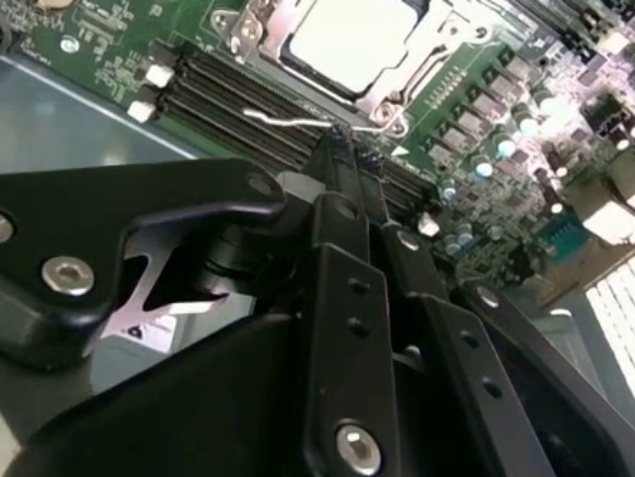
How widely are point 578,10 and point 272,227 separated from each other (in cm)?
18.5

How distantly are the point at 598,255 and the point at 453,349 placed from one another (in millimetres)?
228

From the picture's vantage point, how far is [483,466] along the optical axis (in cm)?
7.1

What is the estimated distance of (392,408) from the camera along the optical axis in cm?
7.2

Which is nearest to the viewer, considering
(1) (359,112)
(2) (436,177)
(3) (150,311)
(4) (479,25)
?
(3) (150,311)

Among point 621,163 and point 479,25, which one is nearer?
point 479,25

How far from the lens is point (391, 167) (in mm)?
280

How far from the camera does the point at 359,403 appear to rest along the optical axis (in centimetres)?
7.1

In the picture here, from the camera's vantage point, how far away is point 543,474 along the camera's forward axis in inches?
2.87

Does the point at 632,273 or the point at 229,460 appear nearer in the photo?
the point at 229,460

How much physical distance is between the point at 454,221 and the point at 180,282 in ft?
0.72

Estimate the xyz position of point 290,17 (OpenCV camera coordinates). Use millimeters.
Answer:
(-11, -90, 227)

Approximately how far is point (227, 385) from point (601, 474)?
0.191ft

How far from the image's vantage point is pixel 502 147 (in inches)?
10.40

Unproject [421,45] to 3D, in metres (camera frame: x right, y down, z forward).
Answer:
(0.043, -0.080, 0.234)

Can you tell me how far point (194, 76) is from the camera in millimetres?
249

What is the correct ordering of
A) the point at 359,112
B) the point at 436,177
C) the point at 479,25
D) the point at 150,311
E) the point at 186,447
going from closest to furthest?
the point at 186,447, the point at 150,311, the point at 479,25, the point at 359,112, the point at 436,177

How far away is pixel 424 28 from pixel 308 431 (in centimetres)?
20.2

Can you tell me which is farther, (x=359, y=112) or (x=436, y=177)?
(x=436, y=177)

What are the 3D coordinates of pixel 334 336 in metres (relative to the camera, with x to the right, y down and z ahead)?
(0.002, 0.013, 0.080)

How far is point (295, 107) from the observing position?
0.854 ft

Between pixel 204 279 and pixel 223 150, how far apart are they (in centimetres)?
17.8

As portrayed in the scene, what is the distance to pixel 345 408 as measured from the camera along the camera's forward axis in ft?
0.22
